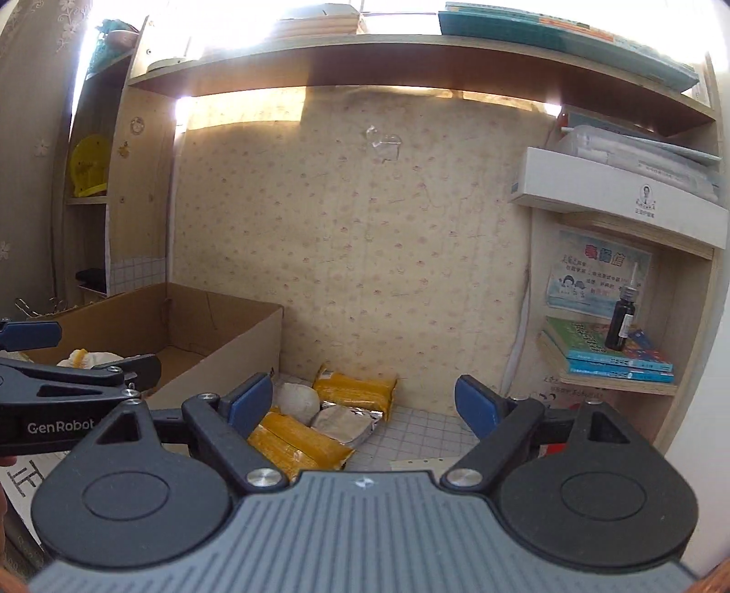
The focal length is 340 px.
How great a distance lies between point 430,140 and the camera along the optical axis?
1.250ft

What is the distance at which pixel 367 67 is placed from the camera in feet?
1.055

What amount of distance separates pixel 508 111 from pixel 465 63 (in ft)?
0.333

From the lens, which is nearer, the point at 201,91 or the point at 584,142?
the point at 584,142

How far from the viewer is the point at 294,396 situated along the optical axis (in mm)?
382

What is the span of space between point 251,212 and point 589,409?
19.15 inches

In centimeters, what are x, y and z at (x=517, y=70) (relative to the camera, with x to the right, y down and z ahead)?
(14.9, -22.5, 25.7)

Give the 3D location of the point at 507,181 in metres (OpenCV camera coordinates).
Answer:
(0.169, -0.138, 0.366)

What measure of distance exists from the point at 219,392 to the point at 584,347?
1.212ft

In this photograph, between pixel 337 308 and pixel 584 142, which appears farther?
pixel 337 308

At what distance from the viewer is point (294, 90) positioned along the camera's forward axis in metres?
0.410

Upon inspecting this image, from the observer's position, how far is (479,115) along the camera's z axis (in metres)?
0.355

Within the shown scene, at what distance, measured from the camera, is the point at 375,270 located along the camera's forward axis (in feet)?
1.441

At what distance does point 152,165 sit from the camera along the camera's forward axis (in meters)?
0.459

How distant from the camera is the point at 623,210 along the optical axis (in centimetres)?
21.1

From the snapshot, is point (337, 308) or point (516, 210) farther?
point (337, 308)

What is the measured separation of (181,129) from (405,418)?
596mm

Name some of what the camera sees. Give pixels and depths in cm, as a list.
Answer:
- silver foil pouch (349, 422): 38.2 cm
- gridded desk mat (424, 434): 41.3 cm
